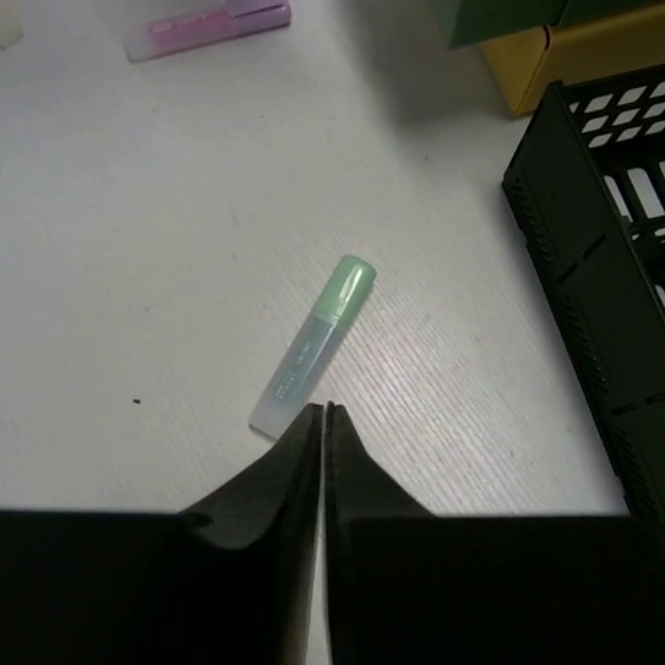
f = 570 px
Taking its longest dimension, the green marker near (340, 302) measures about 12 centimeters.
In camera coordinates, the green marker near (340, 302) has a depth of 34 centimeters.
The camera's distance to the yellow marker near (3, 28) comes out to 40 centimeters.
